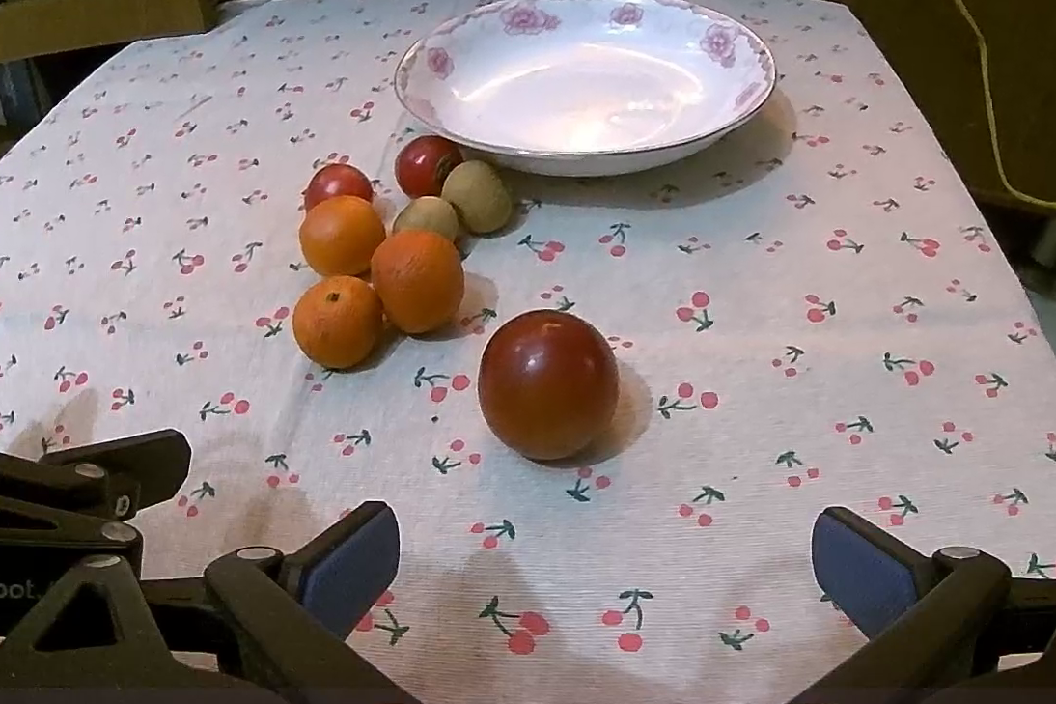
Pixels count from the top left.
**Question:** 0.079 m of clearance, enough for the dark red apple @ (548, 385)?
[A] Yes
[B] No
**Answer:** [A] Yes

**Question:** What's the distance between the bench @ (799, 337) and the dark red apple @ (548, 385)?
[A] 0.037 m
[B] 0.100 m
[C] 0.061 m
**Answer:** [B] 0.100 m

